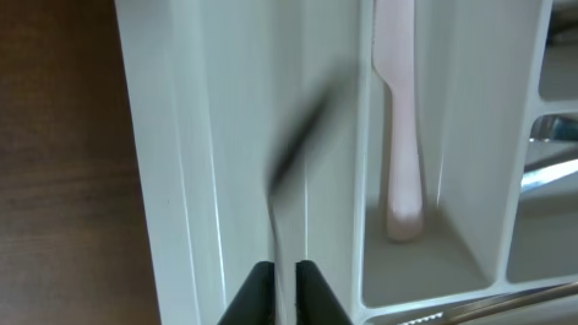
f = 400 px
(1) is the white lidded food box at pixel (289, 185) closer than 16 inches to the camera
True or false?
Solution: Can't see any white lidded food box.
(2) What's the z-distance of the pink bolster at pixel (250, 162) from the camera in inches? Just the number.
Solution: Can't see any pink bolster.
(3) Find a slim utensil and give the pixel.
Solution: (300, 140)
